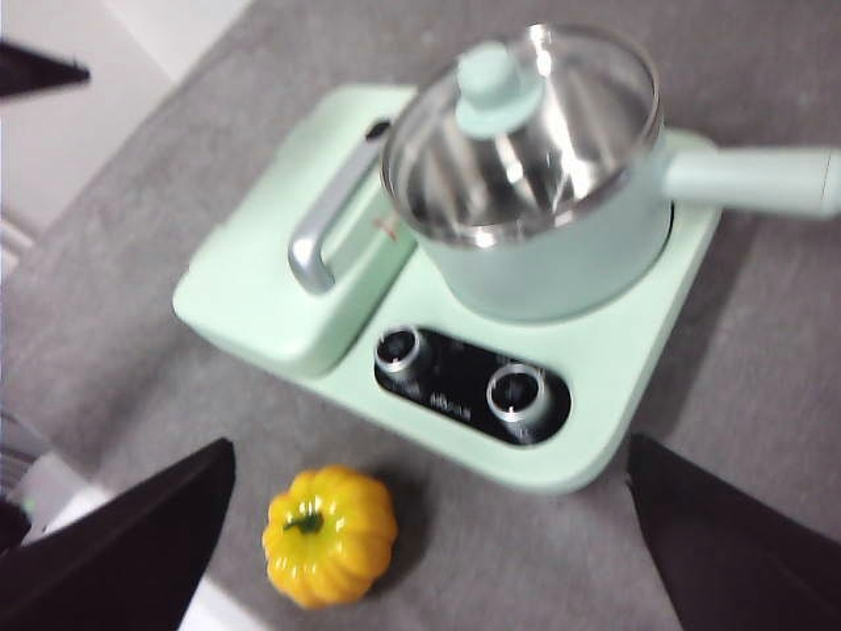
Depth aside, aligning with the lid at <518, 138> needs a move of 5 centimetres right and 5 centimetres up.
Along the tool axis, the lid at <518, 138> sits beyond the tool tip by 22 centimetres.
